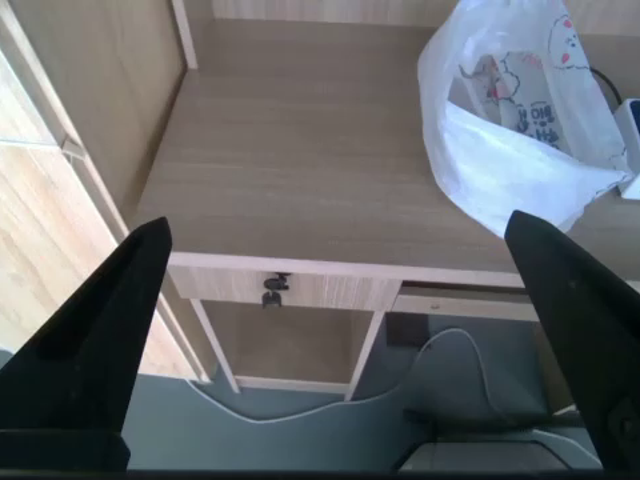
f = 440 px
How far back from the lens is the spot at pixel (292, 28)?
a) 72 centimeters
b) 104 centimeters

a) 72 centimeters

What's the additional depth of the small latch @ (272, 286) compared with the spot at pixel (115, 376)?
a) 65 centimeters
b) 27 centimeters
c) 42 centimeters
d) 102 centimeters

c) 42 centimeters

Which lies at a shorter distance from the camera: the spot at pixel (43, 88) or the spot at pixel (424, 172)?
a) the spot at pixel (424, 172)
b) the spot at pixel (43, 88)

b) the spot at pixel (43, 88)

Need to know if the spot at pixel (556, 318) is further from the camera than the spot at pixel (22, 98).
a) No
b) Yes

a) No

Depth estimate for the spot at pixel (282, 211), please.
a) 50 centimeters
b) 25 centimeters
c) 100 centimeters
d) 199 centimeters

a) 50 centimeters

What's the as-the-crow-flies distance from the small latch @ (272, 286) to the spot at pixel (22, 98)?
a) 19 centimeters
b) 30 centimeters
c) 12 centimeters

b) 30 centimeters

